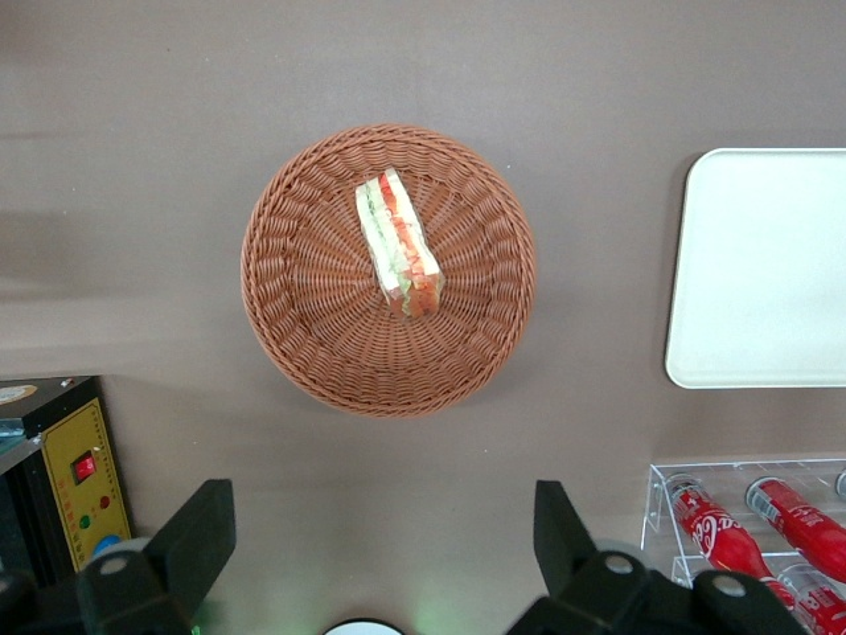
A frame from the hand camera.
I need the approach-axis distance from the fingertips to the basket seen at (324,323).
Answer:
0.41 m or so.
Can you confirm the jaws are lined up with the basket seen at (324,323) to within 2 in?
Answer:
no
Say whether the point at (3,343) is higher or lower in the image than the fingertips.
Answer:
In the image, the point at (3,343) appears higher than the fingertips.
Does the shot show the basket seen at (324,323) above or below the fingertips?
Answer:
In the shot, the basket seen at (324,323) is above the fingertips.
